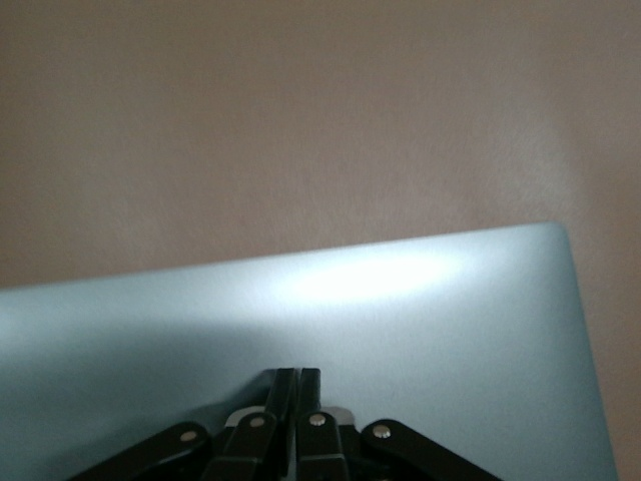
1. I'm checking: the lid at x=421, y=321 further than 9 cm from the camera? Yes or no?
yes
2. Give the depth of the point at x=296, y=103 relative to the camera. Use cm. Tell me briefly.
19.5 cm or so.
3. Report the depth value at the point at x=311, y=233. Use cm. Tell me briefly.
18.7 cm or so.
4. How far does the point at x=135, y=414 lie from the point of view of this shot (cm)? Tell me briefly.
Approximately 15.7 cm.
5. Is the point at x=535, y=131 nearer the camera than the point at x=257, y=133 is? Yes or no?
no
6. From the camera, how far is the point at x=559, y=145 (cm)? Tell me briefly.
Close to 22.5 cm.
